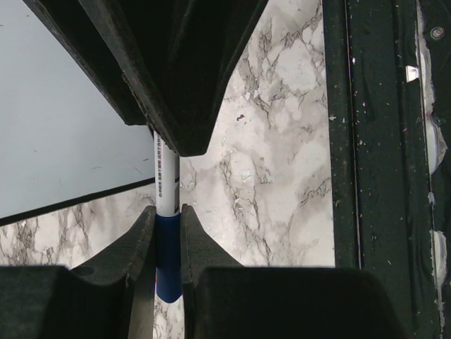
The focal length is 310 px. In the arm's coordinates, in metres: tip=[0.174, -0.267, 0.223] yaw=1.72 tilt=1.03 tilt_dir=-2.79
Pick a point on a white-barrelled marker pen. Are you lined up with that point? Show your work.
White-barrelled marker pen: pixel (167, 184)
Where the gripper would land if lowered vertically: (236, 212)
Gap right in the picture ≈ 0.010 m (measured parallel to the ground, though from here the point appears left of the landing spot)
Gap up in the picture ≈ 0.011 m
Picture right, in the arm's axes = (cos(yaw), sin(yaw)) = (cos(1.72), sin(1.72)) = (-0.149, 0.989)
Picture up, in the arm's axes = (-sin(yaw), cos(yaw)) = (-0.989, -0.149)
Move = gap right * picture right + gap up * picture up = 0.010 * (-0.149, 0.989) + 0.011 * (-0.989, -0.149) = (-0.012, 0.008) m
Goal = tip + move = (0.174, -0.267) + (-0.012, 0.008) = (0.162, -0.259) m
Length of the move = sqrt((-0.012)^2 + 0.008^2) = 0.014 m
Lined up (within 0.02 m)? 0.014 < 0.02, so yes
